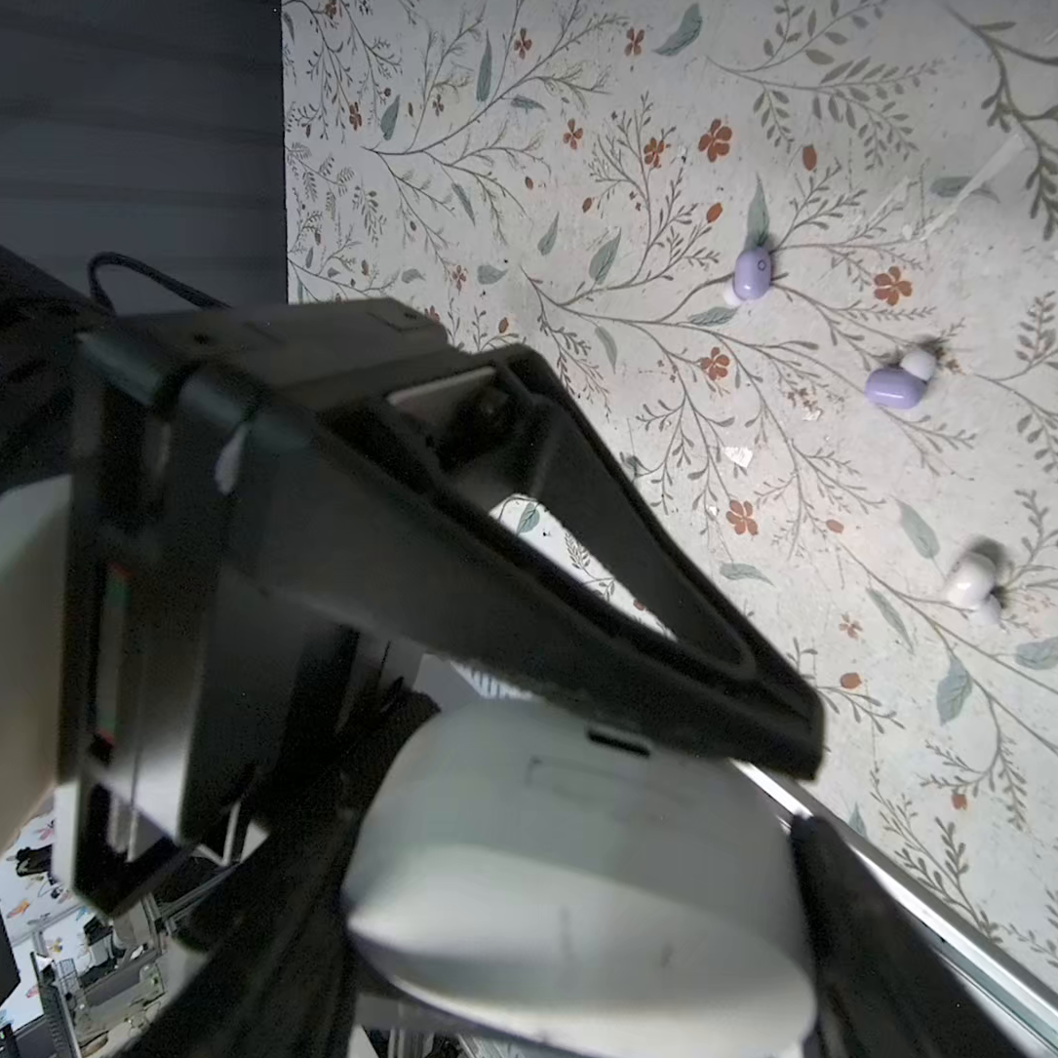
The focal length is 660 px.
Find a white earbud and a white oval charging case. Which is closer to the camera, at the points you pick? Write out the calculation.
White earbud: at (972, 581), depth: about 25.2 cm
White oval charging case: at (592, 879), depth: about 7.0 cm
Depths: 7.0 < 25.2
Closer to the camera: white oval charging case
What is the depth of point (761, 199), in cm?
29.4
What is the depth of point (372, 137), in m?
0.49
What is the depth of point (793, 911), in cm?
7.6
